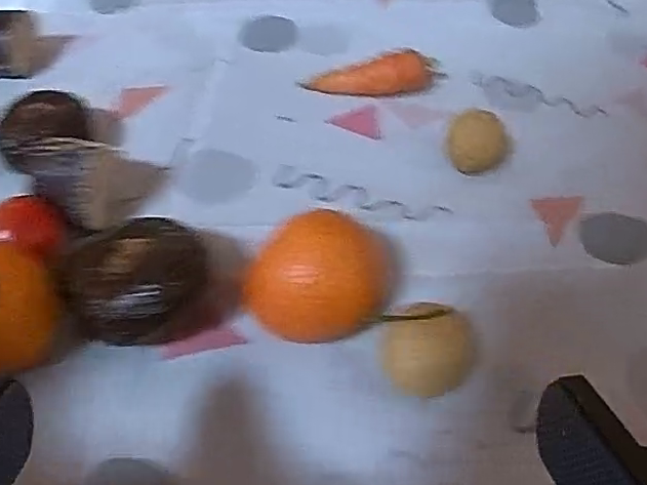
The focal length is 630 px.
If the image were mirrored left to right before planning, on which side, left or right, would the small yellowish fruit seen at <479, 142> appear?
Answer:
left
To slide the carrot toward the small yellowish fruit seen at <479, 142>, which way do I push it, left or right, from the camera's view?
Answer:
right
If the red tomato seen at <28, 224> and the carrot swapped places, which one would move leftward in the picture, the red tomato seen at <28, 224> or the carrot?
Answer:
the carrot
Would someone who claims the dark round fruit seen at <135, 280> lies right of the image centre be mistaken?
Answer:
yes
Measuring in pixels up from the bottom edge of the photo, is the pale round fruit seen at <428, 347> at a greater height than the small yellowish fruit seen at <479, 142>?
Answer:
no
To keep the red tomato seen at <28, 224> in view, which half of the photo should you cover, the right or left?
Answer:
right
